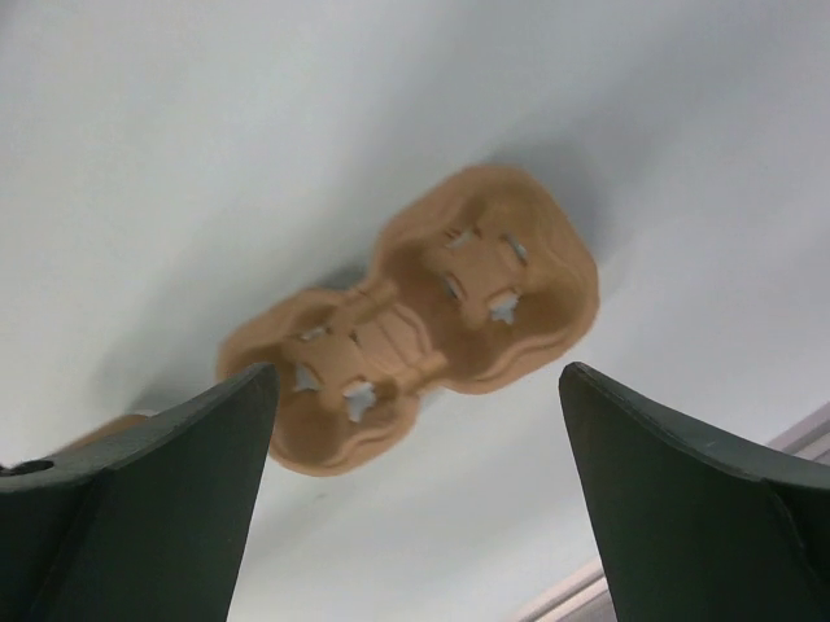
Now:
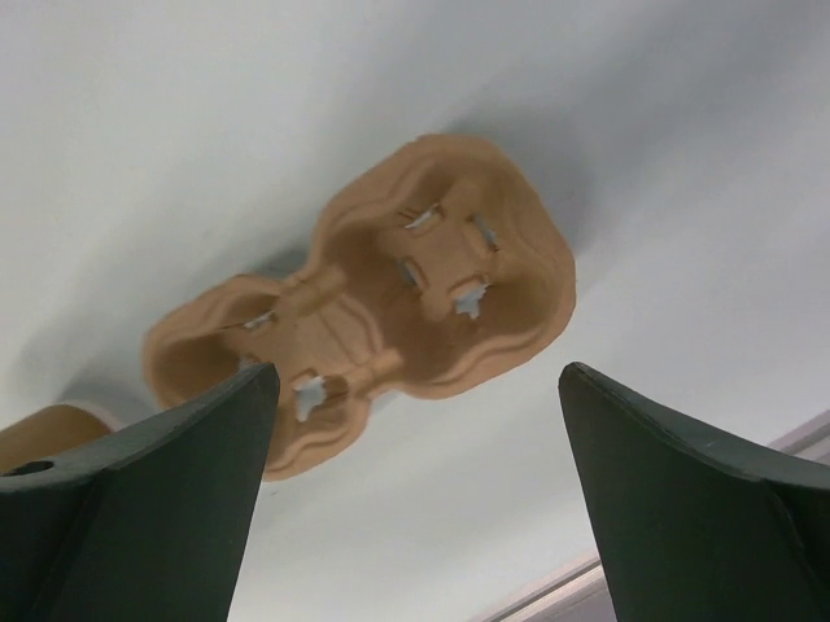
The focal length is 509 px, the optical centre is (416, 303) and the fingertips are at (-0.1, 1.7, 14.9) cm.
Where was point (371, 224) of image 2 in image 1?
[421, 243]
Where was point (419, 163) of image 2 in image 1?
[464, 190]
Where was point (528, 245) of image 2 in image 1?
[558, 257]
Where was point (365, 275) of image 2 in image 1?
[414, 287]
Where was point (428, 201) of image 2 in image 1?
[466, 223]
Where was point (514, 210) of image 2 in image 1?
[545, 228]
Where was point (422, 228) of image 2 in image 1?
[460, 247]
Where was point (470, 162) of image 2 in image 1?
[506, 188]
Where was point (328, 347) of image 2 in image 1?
[383, 351]
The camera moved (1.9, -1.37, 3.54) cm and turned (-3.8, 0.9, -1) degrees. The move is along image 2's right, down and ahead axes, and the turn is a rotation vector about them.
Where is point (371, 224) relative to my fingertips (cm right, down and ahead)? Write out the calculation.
Match in image 1: (421, 243)
Lens distortion: small
Corrected for the turn = (421, 243) rotated by (3.8, -0.9, 1) degrees = (414, 208)
Parallax in x = 414 - 371 = 43 px
Pixels from centre = 414 - 416 = -2 px
Depth = (focal length × move right - pixels from centre × move ahead) / parallax = (509 × 1.9 - (-2) × 3.54) / 43 = (967.1 - (-7.08)) / 43 = 974.18 / 43 = 22.7 cm
Right of the camera = (x - centre x) × depth / focal length = (371 - 416) × 22.7 / 509 = -2.0 cm
Down from the camera = (y - centre y) × depth / focal length = (224 - 303) × 22.7 / 509 = -3.5 cm
Offset = (right, down, depth) - fingertips = (-2.0, -3.5, 22.7) - (-0.1, 1.7, 14.9) = (-1.9, -5.2, 7.8) cm
If I closed now, would that point be between the fingertips? no
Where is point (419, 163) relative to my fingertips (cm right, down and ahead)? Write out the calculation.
Match in image 1: (464, 190)
Lens distortion: small
Corrected for the turn = (464, 190) rotated by (3.8, -0.9, 1) degrees = (459, 155)
Parallax in x = 459 - 419 = 40 px
Pixels from centre = 459 - 416 = 43 px
Depth = (focal length × move right - pixels from centre × move ahead) / parallax = (509 × 1.9 - 43 × 3.54) / 40 = (967.1 - 152.22) / 40 = 814.88 / 40 = 20.4 cm
Right of the camera = (x - centre x) × depth / focal length = (419 - 416) × 20.4 / 509 = 0.1 cm
Down from the camera = (y - centre y) × depth / focal length = (163 - 303) × 20.4 / 509 = -5.6 cm
Offset = (right, down, depth) - fingertips = (0.1, -5.6, 20.4) - (-0.1, 1.7, 14.9) = (0.2, -7.3, 5.5) cm
If I closed now, would that point be between the fingertips? no
